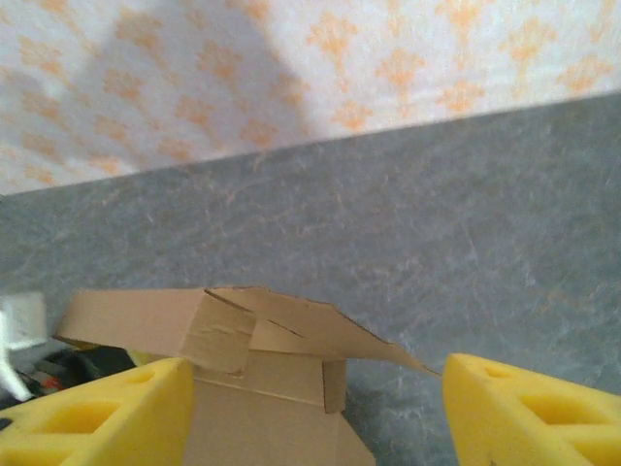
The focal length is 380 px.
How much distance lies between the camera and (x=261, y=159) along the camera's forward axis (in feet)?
1.924

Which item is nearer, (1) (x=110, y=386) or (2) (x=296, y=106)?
(1) (x=110, y=386)

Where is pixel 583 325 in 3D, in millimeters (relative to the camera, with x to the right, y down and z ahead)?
(257, 91, 358)

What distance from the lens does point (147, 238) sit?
57.2 cm

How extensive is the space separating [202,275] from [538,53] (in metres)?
0.495

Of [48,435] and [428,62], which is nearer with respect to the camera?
[48,435]

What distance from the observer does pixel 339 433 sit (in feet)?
0.951

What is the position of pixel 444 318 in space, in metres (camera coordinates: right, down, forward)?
(0.137, 0.093, 0.397)

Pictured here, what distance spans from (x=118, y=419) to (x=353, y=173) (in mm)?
482

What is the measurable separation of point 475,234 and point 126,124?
0.509 m

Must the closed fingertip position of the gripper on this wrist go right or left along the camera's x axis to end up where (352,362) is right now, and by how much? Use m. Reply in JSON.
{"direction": "right", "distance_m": 0.040}

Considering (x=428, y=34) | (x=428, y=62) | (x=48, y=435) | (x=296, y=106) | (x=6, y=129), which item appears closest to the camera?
(x=48, y=435)

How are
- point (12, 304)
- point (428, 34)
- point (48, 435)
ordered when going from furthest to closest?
point (428, 34)
point (12, 304)
point (48, 435)

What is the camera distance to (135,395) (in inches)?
2.80

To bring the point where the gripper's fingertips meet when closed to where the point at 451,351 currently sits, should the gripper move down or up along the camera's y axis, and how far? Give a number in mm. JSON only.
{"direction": "down", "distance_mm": 87}

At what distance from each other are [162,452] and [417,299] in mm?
369

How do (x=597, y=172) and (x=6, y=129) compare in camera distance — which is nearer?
(x=597, y=172)

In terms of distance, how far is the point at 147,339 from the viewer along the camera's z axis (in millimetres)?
216

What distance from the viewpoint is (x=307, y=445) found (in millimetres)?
281

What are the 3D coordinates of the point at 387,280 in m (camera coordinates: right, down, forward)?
(0.084, 0.058, 0.435)

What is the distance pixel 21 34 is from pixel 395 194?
488mm

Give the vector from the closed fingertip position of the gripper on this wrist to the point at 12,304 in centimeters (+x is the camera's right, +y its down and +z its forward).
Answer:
(-22.2, 1.9, 18.2)

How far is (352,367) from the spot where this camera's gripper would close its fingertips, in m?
0.329

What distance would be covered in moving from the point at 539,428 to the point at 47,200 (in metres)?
0.827

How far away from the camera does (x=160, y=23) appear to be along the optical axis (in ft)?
1.394

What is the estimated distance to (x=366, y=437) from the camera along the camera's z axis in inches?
14.29

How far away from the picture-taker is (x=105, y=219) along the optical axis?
2.030 ft
